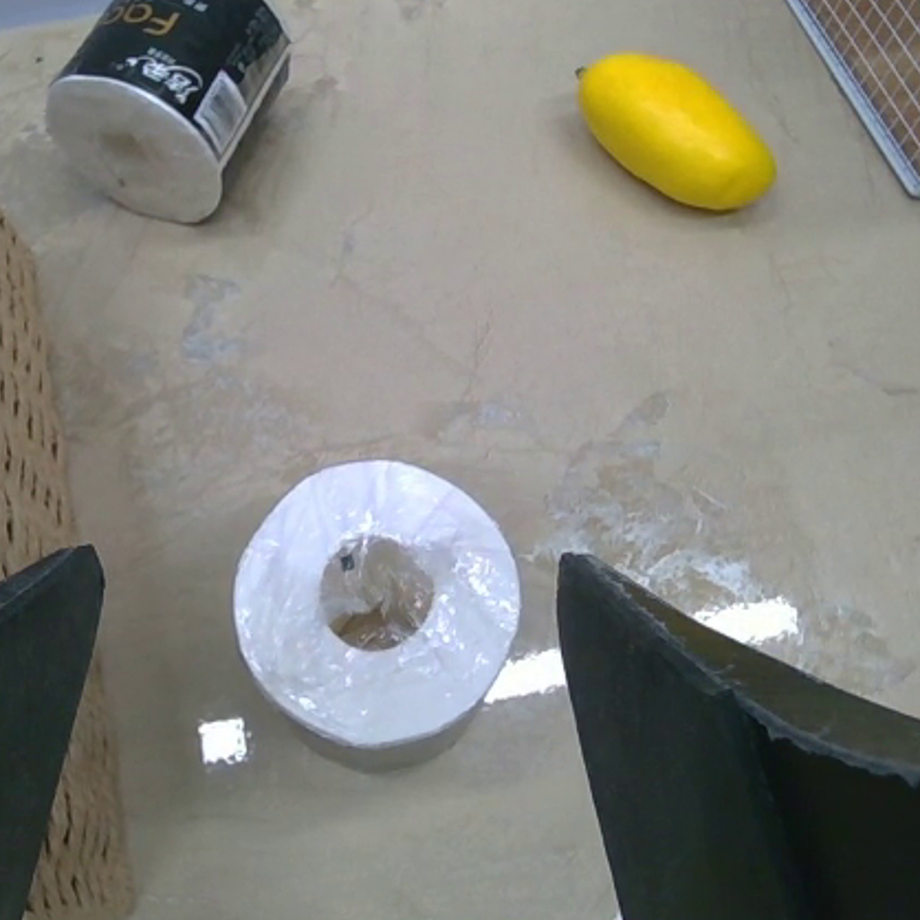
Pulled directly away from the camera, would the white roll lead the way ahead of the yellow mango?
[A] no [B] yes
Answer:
[A] no
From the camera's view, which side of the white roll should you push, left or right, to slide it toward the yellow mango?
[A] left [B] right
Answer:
[A] left
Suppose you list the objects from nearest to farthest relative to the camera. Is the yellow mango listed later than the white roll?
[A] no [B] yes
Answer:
[B] yes
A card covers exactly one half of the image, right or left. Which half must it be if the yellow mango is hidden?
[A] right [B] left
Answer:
[A] right
